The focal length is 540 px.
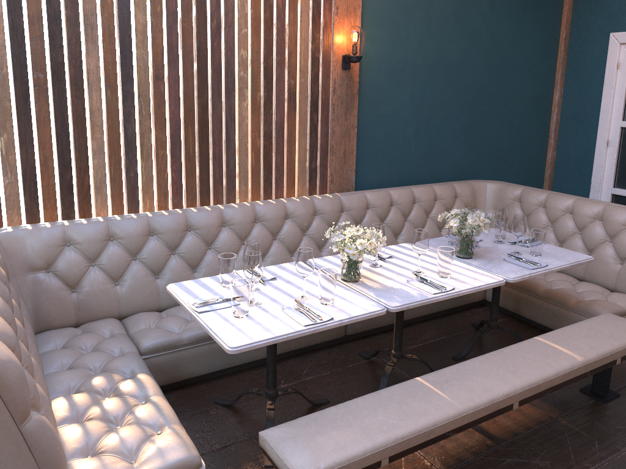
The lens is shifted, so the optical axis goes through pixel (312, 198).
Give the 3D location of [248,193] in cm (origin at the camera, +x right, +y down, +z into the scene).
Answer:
(-46, -3, 388)

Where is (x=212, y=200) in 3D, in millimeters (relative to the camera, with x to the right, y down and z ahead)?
(-700, 18, 3763)

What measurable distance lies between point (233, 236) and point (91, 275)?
91 centimetres

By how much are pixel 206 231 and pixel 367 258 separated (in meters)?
1.06

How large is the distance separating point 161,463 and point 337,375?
1392mm

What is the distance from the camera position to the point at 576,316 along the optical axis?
357 centimetres

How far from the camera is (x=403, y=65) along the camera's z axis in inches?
175

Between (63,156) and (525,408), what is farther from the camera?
(63,156)

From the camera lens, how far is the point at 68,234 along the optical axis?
10.2 ft

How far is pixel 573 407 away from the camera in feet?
9.57

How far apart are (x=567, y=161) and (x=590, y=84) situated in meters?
0.79

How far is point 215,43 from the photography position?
3.55m

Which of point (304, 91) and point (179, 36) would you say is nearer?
point (179, 36)

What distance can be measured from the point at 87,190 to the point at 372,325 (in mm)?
2026

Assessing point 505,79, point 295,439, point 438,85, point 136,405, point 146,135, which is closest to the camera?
point 295,439

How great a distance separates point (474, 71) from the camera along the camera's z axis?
488 centimetres

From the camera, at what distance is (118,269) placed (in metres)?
3.21

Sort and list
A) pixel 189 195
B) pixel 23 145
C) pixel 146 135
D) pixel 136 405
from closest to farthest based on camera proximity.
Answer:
pixel 136 405, pixel 23 145, pixel 146 135, pixel 189 195

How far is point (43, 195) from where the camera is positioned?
10.4ft

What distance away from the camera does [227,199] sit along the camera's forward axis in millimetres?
3803

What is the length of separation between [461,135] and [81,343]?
11.8ft

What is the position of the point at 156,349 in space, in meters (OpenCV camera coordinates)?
(-0.84, 0.81, 2.89)

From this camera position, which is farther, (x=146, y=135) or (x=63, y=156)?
(x=146, y=135)
